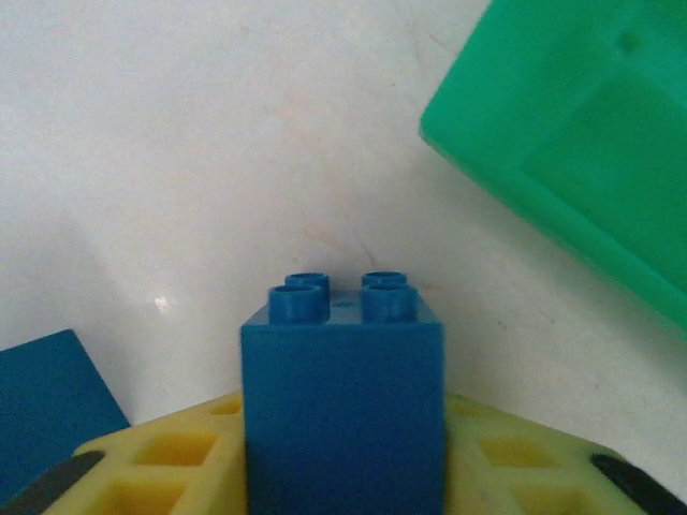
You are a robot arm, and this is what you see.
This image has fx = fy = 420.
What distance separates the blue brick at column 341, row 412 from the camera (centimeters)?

approx. 6.6 centimeters

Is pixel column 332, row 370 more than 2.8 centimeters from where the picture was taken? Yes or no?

yes

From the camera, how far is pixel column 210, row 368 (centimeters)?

approx. 10.4 centimeters

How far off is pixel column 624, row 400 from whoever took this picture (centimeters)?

approx. 9.1 centimeters

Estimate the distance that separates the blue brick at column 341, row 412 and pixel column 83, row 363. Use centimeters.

approx. 7.5 centimeters

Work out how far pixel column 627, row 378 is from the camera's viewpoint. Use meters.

approx. 0.090 meters

